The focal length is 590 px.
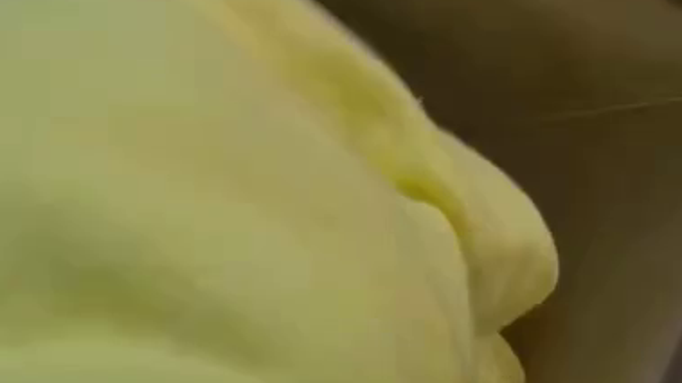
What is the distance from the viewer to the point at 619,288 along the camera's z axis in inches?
9.12

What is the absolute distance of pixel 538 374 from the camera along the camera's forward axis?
0.777 ft

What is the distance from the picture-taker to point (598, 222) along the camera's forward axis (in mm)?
249

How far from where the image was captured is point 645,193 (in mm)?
242

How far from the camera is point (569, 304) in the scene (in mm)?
242

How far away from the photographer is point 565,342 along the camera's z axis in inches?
9.28

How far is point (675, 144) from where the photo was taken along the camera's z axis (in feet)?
0.795
